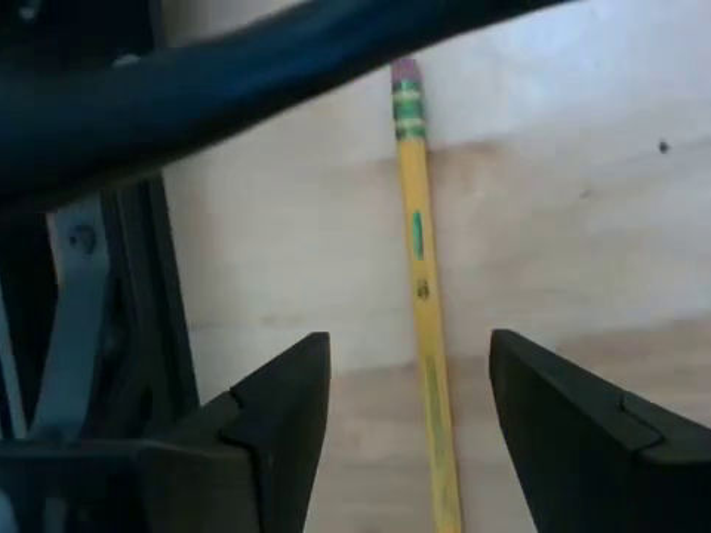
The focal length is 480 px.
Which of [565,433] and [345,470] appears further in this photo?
[345,470]

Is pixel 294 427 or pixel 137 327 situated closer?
pixel 294 427

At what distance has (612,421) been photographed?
6.4cm

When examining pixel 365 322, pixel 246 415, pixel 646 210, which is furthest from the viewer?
pixel 365 322

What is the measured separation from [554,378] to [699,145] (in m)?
0.07

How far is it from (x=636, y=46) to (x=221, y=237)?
0.404 ft

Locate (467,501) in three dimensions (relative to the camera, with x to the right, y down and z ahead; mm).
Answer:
(32, 66, 134)

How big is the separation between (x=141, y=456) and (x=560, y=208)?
0.359 feet

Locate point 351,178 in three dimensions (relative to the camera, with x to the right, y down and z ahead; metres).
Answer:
(-0.001, -0.025, 0.136)

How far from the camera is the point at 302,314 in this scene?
0.15 metres

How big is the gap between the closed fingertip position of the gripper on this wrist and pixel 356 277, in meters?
0.04

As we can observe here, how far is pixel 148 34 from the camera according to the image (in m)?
0.14

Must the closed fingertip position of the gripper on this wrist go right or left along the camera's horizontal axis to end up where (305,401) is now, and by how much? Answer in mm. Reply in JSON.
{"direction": "left", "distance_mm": 22}

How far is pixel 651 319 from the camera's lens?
0.11m

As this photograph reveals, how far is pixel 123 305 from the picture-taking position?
14.1 cm

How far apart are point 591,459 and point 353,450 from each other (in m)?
0.09

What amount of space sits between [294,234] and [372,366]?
4.5cm

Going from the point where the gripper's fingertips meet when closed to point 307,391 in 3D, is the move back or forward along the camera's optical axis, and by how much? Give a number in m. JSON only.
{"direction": "back", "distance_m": 0.026}

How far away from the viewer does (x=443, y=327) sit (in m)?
0.13

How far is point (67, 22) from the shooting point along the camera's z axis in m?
0.13

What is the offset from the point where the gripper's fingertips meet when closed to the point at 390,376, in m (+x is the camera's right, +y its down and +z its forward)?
(-0.003, 0.012, 0.029)

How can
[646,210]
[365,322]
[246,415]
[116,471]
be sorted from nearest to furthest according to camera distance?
[116,471] < [246,415] < [646,210] < [365,322]

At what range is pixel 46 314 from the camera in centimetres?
16.1

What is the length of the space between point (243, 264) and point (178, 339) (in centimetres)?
3.4

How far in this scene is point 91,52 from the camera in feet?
0.44

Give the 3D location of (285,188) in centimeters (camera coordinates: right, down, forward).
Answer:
(-2.1, -2.3, 14.3)

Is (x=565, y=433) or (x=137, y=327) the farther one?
(x=137, y=327)
